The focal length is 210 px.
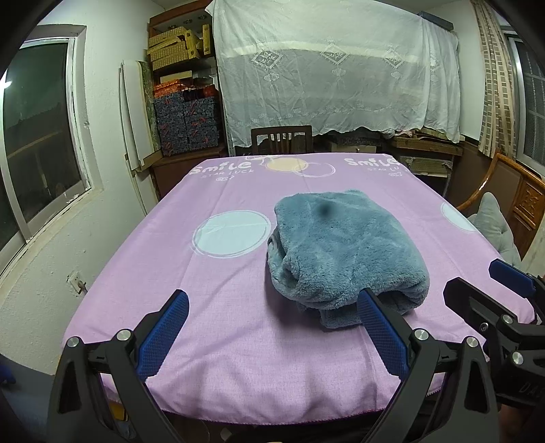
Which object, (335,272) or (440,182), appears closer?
(335,272)

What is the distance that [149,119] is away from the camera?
1218 millimetres

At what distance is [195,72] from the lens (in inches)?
49.71

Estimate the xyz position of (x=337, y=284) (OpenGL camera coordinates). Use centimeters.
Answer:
(5.9, -4.8, -18.2)

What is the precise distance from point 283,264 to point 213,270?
153 mm

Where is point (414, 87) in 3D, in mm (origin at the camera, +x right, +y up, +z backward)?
(974, 995, -942)

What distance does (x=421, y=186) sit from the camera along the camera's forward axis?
562mm

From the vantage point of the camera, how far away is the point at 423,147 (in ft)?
3.770

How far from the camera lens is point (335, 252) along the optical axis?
21.5 cm

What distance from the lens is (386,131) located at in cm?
116.4

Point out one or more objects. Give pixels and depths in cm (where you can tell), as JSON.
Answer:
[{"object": "pink cloth", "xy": [221, 290], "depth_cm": 27.9}, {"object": "fluffy blue-grey garment", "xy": [341, 252], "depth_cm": 21.6}, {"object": "wooden chair", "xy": [282, 139], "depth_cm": 108.3}, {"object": "white lace sheet", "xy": [334, 68]}, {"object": "window", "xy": [34, 136]}]

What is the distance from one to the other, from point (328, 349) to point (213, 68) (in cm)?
186.0

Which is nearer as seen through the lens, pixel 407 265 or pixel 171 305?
pixel 171 305

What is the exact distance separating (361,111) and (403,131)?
343mm

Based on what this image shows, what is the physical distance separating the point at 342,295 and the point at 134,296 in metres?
0.295

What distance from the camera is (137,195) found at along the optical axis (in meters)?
1.263

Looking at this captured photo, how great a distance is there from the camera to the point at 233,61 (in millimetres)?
932

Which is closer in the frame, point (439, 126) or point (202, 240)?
point (202, 240)
